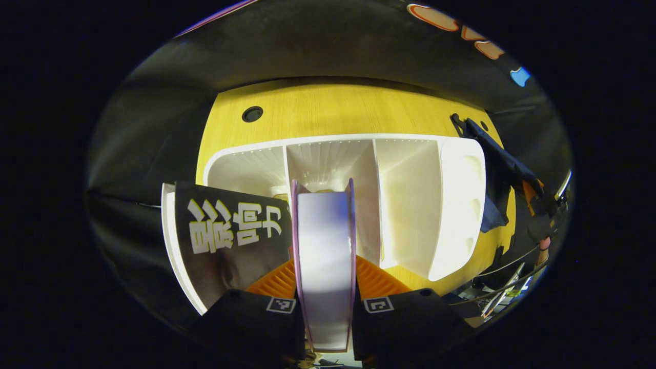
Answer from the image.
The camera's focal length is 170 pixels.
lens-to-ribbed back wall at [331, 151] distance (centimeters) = 18
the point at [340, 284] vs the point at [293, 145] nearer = point at [340, 284]
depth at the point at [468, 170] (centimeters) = 17
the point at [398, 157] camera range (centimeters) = 22
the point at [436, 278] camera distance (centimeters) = 16
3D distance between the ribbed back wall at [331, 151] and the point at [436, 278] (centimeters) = 24
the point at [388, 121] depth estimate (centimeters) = 36
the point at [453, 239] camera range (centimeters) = 16
